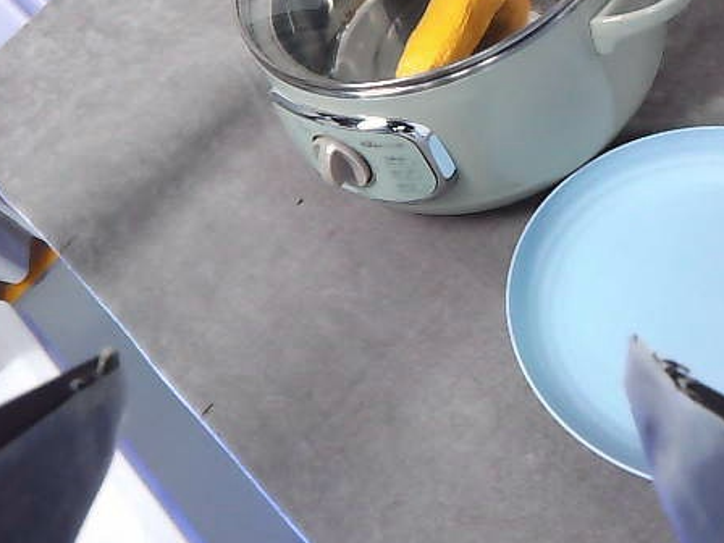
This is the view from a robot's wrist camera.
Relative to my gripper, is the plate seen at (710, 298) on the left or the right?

Right, I think.

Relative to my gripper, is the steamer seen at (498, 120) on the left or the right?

Right, I think.

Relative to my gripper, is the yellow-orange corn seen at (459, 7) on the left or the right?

Right, I think.

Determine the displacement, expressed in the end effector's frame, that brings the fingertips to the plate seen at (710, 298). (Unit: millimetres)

The fingertips will meet the plate seen at (710, 298) after a gripper-frame move of 172 mm right, 99 mm down and 229 mm forward.

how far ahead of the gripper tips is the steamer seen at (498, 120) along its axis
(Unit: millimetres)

The steamer seen at (498, 120) is 259 mm ahead.

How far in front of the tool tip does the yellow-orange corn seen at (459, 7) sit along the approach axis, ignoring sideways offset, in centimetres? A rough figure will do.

About 35 cm.

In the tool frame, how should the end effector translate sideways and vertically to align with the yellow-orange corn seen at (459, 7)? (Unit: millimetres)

Move the gripper 47 mm right and 39 mm up.

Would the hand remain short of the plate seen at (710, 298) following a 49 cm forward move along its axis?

No.

